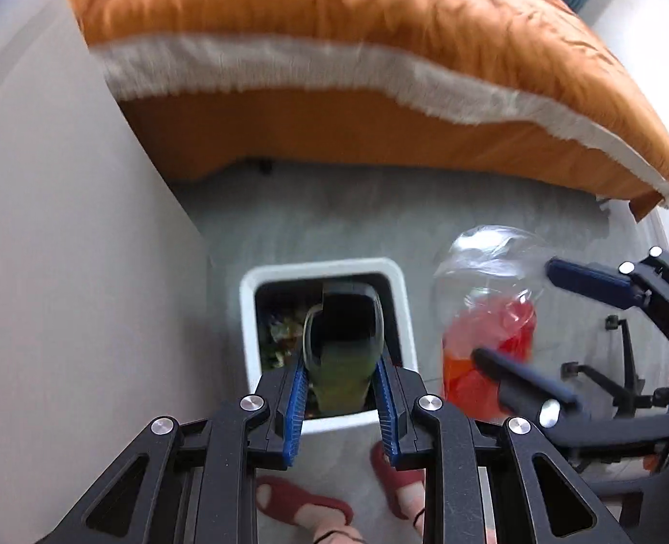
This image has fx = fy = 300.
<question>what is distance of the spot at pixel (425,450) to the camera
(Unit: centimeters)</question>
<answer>6.2 centimeters</answer>
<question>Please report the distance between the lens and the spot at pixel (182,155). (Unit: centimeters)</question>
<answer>47.8 centimeters</answer>
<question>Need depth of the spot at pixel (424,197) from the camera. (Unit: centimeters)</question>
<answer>74.1 centimeters</answer>
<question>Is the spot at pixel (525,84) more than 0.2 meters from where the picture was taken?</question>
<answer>Yes</answer>
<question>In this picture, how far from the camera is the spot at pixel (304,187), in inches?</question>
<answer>27.6 inches</answer>
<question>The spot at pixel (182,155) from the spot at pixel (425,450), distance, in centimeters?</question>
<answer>58.4 centimeters</answer>
